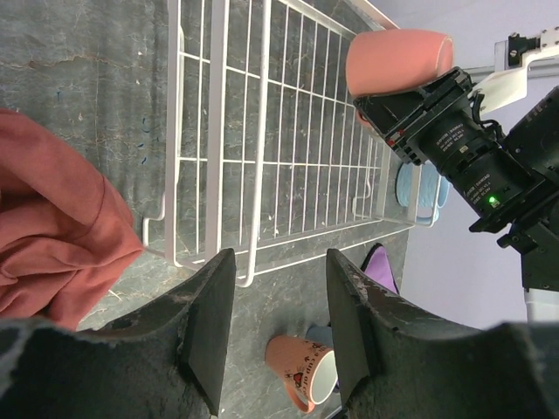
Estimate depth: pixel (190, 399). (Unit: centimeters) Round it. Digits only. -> 8
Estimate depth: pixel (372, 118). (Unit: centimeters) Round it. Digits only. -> 39
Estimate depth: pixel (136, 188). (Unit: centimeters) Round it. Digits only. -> 30
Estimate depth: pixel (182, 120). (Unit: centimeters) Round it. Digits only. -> 33
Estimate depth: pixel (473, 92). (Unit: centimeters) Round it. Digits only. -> 34
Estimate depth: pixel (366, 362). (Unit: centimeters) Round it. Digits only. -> 8
